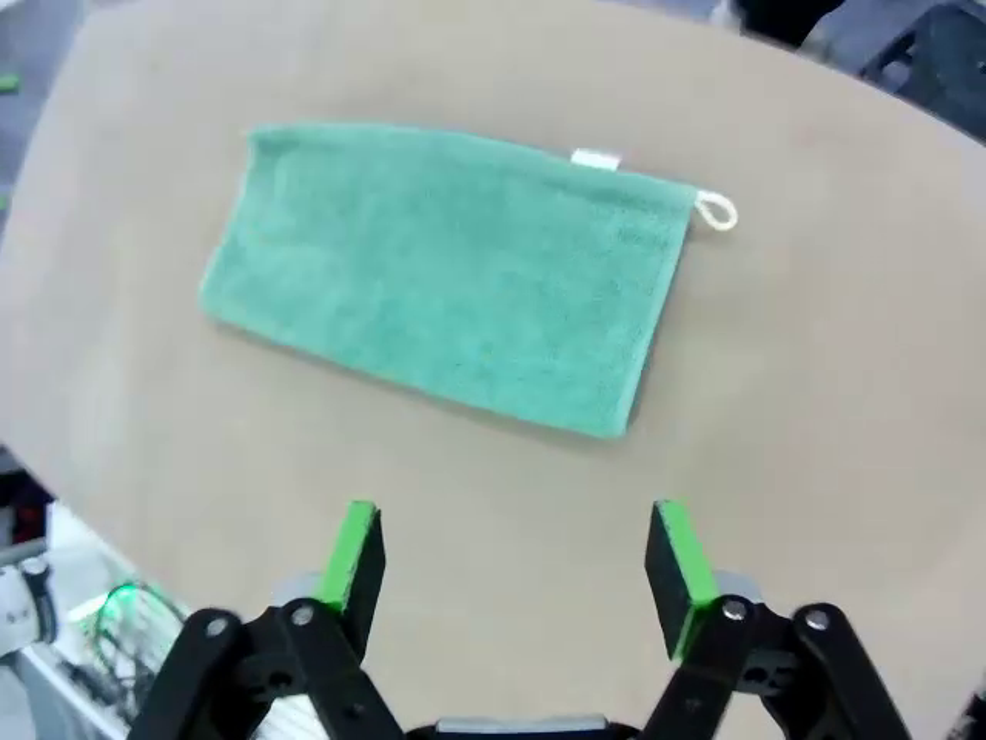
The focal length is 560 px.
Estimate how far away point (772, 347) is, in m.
0.325
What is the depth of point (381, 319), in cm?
37.7
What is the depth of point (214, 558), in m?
0.433
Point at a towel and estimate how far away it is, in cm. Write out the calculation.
Location: (450, 273)
Edges: (434, 396), (495, 140)
Size in pixels = sqrt((495 - 434)^2 + (396 - 140)^2) = 263 px
True size ≈ 17.9 cm
Distance = focal length * true size / size in pixels = 560 * 17.9 / 263 = 38.1 cm
